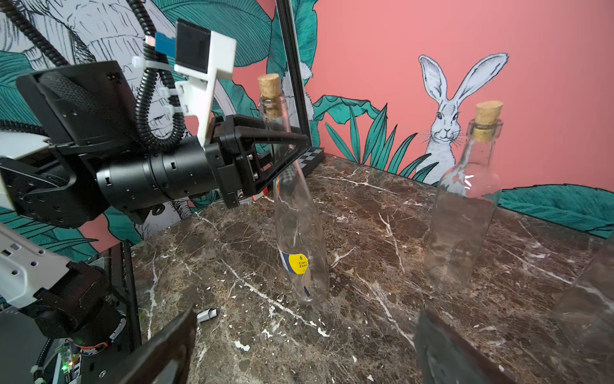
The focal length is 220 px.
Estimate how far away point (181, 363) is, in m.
0.083
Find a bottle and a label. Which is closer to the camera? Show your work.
Bottle: at (470, 184), depth ≈ 25.5 cm
Label: at (295, 261), depth ≈ 30.9 cm
Compare the depths: 25.5 < 30.9
Answer: bottle
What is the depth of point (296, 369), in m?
0.313
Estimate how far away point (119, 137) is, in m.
0.184
